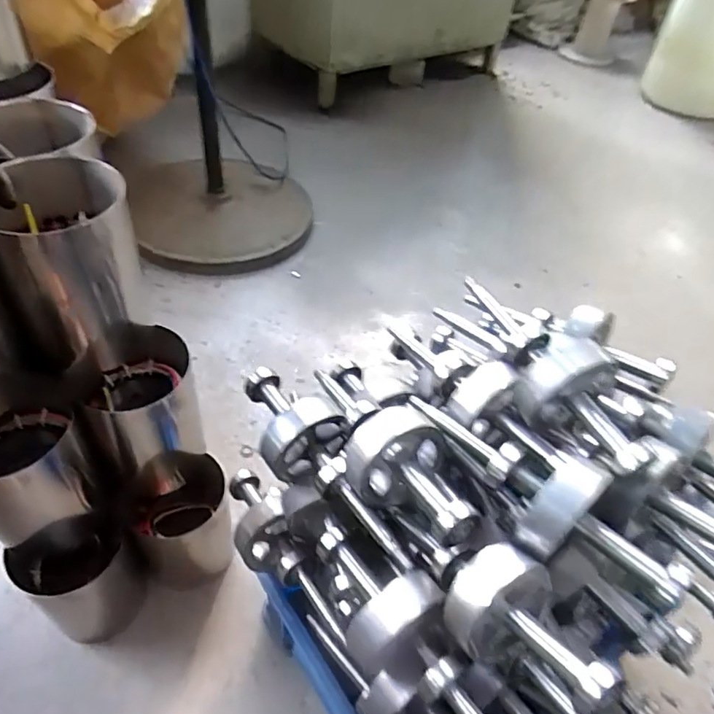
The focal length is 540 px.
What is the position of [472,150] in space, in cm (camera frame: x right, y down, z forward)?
(31.9, -57.4, 156.4)

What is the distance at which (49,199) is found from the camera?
49.7 cm

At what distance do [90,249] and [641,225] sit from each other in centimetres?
137.2

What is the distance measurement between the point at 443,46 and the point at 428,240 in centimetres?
94.3

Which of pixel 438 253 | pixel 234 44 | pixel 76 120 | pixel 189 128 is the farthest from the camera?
pixel 234 44

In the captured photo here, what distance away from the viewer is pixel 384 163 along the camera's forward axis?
1.529 meters

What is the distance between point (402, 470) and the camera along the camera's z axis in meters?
0.401

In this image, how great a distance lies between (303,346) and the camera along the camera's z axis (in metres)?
1.019

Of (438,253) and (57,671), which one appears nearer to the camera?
(57,671)

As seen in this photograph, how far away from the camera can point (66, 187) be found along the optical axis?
0.493m

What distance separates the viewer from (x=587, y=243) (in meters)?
1.365

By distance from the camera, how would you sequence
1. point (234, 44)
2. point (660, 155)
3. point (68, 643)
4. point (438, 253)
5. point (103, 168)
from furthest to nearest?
point (234, 44) → point (660, 155) → point (438, 253) → point (68, 643) → point (103, 168)

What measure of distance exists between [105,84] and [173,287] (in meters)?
0.547

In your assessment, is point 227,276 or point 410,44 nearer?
point 227,276

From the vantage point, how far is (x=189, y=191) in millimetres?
1197

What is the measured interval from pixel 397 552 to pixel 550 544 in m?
0.106

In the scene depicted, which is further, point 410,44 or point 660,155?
point 410,44

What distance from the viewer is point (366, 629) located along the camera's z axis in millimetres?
367

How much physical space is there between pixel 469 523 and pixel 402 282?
0.869m

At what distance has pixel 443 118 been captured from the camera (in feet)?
5.596

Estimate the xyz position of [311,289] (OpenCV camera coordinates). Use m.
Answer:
(-0.099, -0.141, 1.156)

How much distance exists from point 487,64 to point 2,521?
2139 mm

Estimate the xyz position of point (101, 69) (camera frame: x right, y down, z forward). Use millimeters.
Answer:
(-572, -636, 1210)
